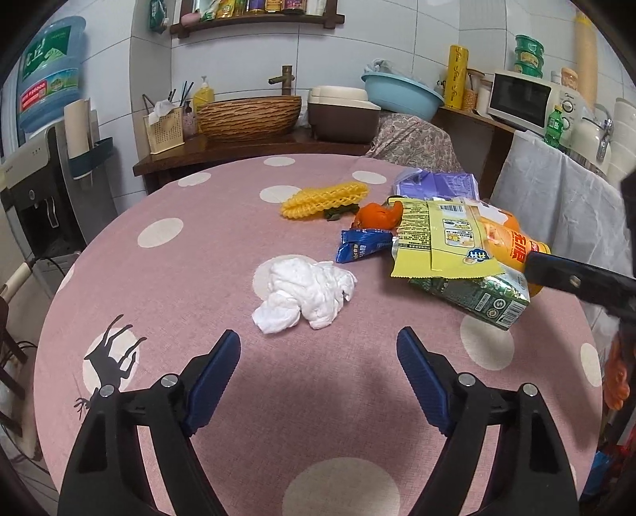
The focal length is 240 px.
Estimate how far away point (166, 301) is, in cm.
19.4
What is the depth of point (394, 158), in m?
0.744
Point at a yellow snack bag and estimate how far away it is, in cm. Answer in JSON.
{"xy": [441, 238], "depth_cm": 19.8}
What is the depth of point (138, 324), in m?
0.170
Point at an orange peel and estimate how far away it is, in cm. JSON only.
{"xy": [376, 216], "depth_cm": 23.2}
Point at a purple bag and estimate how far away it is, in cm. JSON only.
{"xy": [437, 185], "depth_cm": 37.9}
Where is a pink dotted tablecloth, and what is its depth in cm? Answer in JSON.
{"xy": [223, 278], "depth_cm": 22.4}
